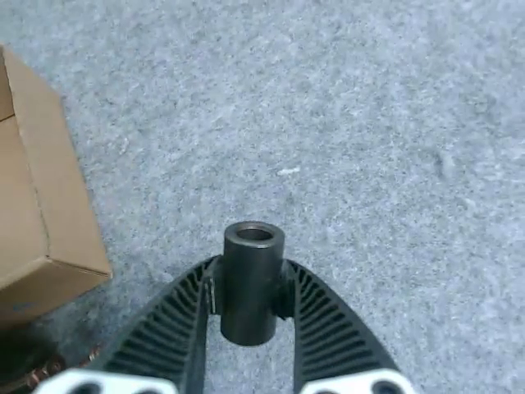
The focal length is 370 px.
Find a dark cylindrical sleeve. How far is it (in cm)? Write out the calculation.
Pixel: (250, 287)
Edge pixels: (242, 345), (256, 222)
Span in the image = √((256 - 242)² + (345 - 222)²) = 124 px
Actual span ≈ 4.1 cm
Distance from the camera = focal length × actual span / span in the image = 370 × 4.1 / 124 = 12.2 cm
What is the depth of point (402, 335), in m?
0.181
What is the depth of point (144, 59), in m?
0.264
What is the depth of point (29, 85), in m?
0.227
